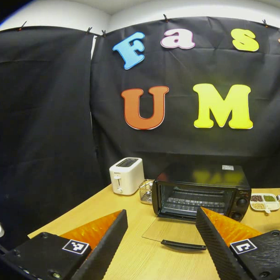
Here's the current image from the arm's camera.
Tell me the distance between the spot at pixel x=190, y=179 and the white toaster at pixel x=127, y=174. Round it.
31 cm
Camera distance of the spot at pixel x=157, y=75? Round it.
84 cm
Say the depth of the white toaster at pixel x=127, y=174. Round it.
67 cm
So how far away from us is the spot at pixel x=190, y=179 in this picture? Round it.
46 cm
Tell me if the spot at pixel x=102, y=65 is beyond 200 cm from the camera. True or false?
False
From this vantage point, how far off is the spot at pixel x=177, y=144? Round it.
82 cm
